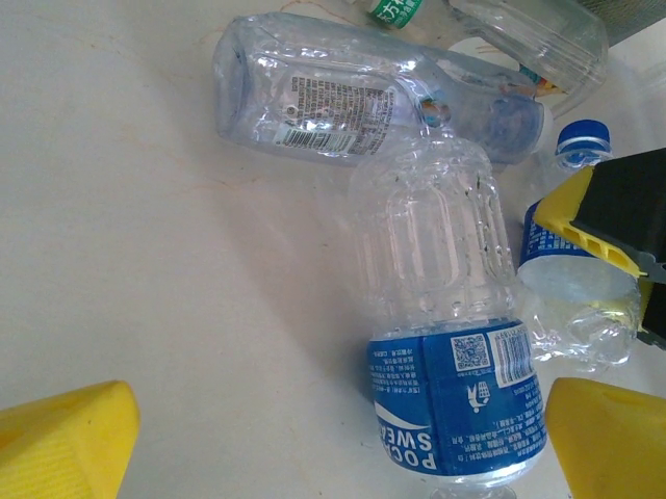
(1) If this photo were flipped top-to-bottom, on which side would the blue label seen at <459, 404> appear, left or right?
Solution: right
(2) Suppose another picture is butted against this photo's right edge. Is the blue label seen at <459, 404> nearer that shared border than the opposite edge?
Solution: yes
